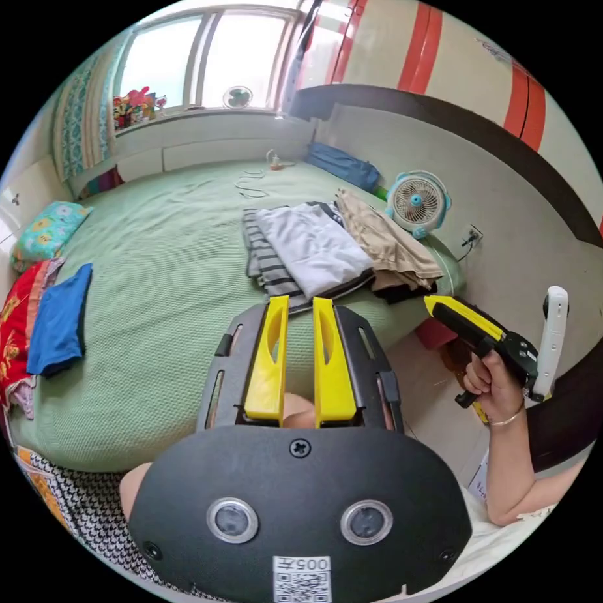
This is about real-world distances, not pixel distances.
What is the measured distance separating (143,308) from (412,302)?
32.57 inches

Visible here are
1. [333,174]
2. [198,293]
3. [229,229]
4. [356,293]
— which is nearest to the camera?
[198,293]

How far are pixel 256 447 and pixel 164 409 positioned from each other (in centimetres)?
39.2

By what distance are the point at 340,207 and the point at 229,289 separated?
1.556 feet

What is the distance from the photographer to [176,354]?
1.104ft

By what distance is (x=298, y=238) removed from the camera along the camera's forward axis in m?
0.53

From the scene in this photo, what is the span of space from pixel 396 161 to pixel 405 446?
65.53 inches

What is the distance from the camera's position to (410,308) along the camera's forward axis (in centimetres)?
56.5

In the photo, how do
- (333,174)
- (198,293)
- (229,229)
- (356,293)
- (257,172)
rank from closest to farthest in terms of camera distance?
(198,293), (356,293), (229,229), (257,172), (333,174)

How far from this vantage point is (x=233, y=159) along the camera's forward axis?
4.451ft

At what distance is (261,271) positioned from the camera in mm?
464

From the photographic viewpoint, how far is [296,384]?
40.0cm

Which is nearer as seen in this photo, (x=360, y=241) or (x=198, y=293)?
(x=198, y=293)

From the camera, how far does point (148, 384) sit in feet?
0.94

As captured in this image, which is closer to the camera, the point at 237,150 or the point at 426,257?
the point at 426,257

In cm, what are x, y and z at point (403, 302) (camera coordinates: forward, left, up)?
(55.5, -33.9, 0.1)

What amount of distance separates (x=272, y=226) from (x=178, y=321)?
38.1cm

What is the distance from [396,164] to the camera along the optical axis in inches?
41.96

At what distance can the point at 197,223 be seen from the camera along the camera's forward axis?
0.62 meters

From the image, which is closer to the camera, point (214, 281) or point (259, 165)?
point (214, 281)

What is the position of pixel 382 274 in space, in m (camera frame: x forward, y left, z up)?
(0.498, -0.234, 0.079)

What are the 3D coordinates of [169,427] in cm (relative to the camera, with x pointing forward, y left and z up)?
(25.1, 26.4, -24.7)

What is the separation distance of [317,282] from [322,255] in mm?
90
